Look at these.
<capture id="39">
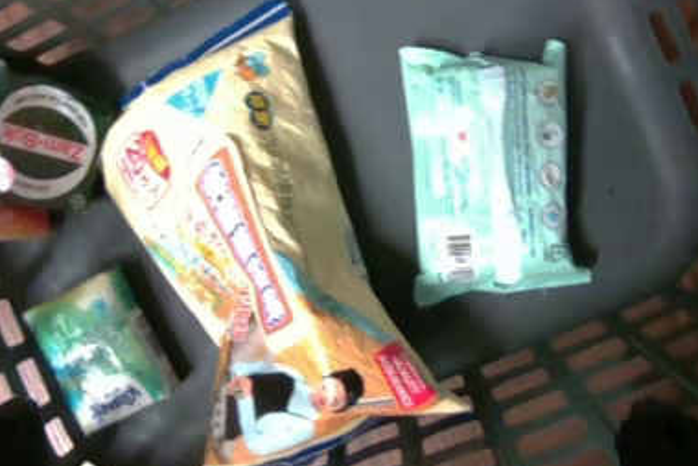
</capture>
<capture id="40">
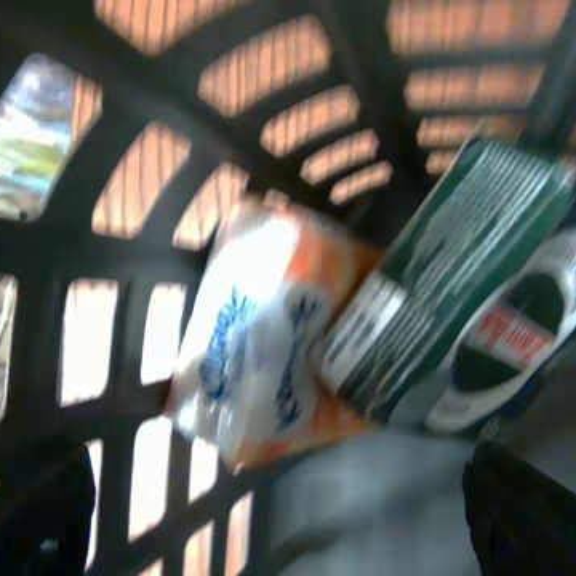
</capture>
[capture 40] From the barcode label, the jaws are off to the left as seen in the photo.
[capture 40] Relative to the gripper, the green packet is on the right.
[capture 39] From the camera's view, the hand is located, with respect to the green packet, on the left.
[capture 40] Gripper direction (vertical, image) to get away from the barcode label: down.
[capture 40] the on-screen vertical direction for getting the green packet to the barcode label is down
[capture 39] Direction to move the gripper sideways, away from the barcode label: left.
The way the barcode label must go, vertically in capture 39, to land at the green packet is up.
